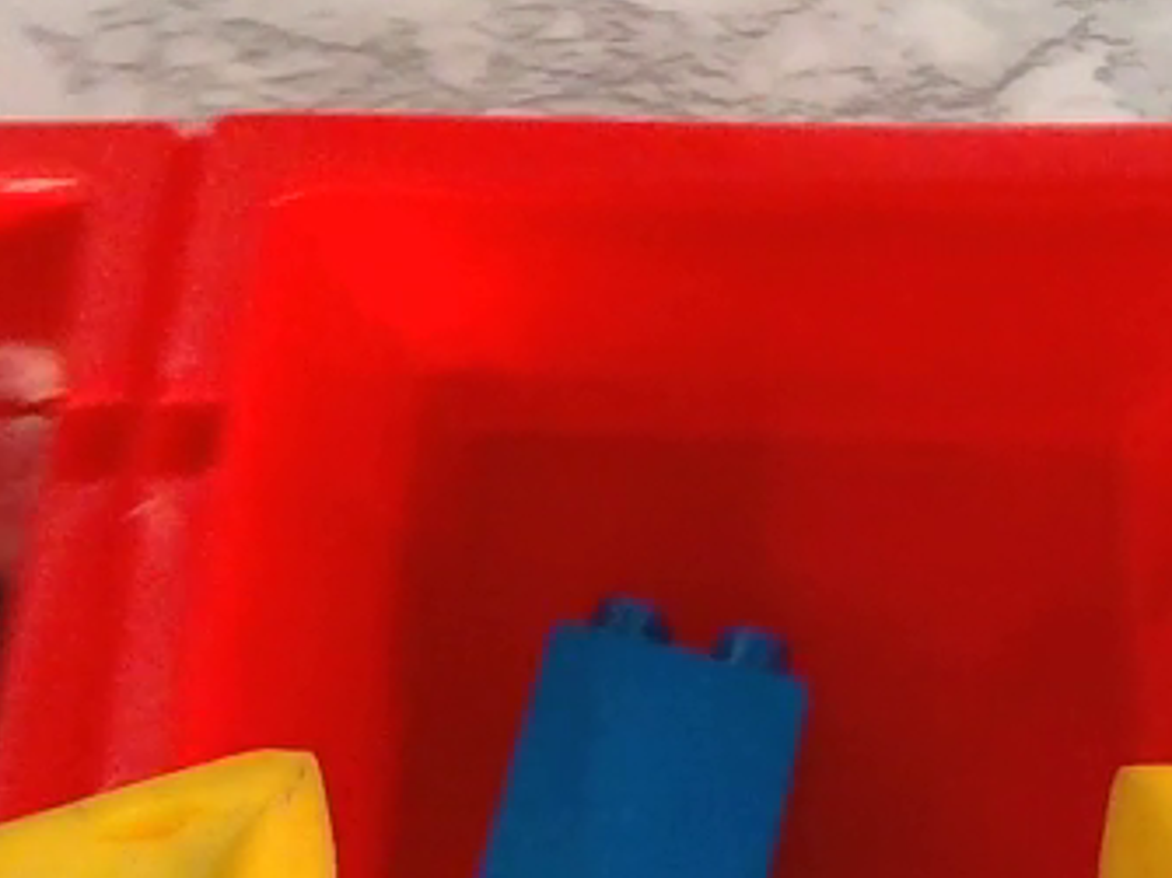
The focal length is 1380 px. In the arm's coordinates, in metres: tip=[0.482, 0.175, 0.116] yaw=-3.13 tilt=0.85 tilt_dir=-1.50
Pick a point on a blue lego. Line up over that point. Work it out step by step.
Blue lego: pixel (638, 816)
Spot straight below the gripper: (761, 862)
Offset right in the picture ≈ -0.014 m
Offset up in the picture ≈ 0.005 m
Picture right, in the arm's axes = (cos(yaw), sin(yaw)) = (cos(-3.13), sin(-3.13)) = (-1.000, -0.012)
Picture up, in the arm's axes = (-sin(yaw), cos(yaw)) = (0.012, -1.000)
Move = offset right × picture right + offset up × picture up = -0.014 × (-1.000, -0.012) + 0.005 × (0.012, -1.000) = (0.014, -0.005) m
Goal = tip + move = (0.482, 0.175) + (0.014, -0.005) = (0.496, 0.170) m
Distance to move = √(0.014² + (-0.005)²) = 0.015 m
Lined up before the move (within 0.02 m)? 0.015 < 0.02, so yes
